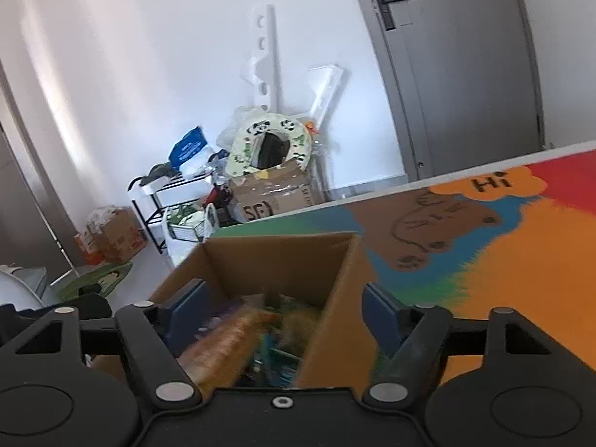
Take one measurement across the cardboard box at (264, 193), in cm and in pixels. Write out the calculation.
Real size ≈ 38.9 cm
Endpoints: (238, 202), (310, 180)
Size in pixels = √((310 - 238)² + (202 - 180)²) = 75 px
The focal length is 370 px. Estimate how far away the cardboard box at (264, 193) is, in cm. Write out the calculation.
Depth = focal length × real size / size in pixels = 370 × 38.9 / 75 = 191.9 cm
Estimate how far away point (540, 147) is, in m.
1.70
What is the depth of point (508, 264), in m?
0.31
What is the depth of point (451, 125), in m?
1.79
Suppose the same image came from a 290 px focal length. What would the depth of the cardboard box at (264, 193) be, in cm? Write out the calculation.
Depth = focal length × real size / size in pixels = 290 × 38.9 / 75 = 150.4 cm
